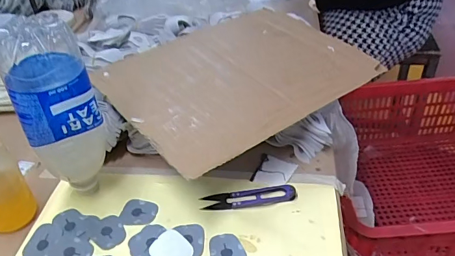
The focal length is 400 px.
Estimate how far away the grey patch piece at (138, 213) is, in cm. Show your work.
Opposite edges: (120, 213), (157, 213)
True size: about 4.0 cm
Size in the image = 157 - 120 = 37 px
Depth = focal length * true size / size in the image = 400 * 4.0 / 37 = 43.2 cm
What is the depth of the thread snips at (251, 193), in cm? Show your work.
Opposite edges: (201, 208), (297, 194)
True size: about 10.4 cm
Size in the image = sqrt((297 - 201)^2 + (208 - 194)^2) = 97 px
Depth = focal length * true size / size in the image = 400 * 10.4 / 97 = 42.9 cm
